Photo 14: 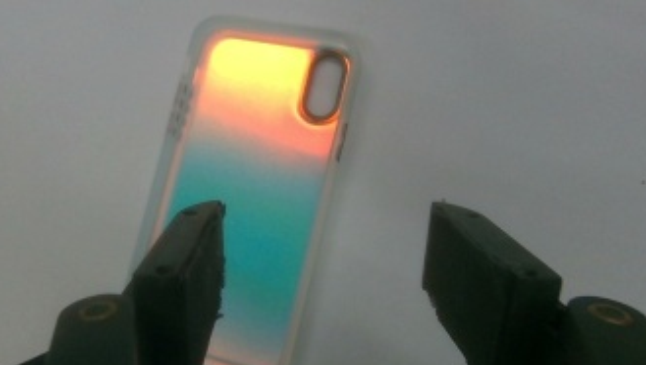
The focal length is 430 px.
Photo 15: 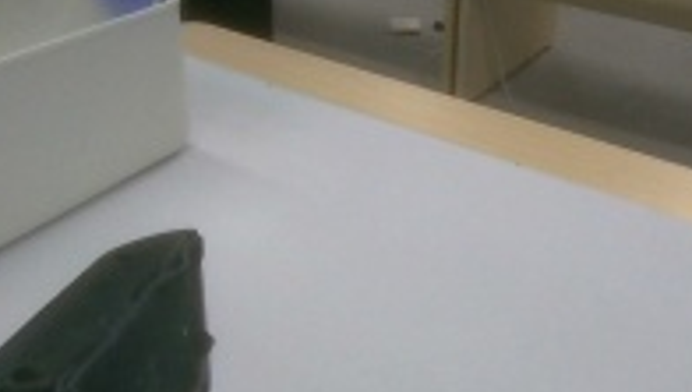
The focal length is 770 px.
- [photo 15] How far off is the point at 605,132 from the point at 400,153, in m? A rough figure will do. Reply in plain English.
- Approximately 1.59 m.
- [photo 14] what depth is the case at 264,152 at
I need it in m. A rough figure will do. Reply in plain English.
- Maybe 0.18 m.
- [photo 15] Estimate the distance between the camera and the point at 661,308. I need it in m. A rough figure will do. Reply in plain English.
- I'd estimate 0.34 m.
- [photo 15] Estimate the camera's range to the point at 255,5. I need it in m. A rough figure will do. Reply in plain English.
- The depth is 1.53 m.
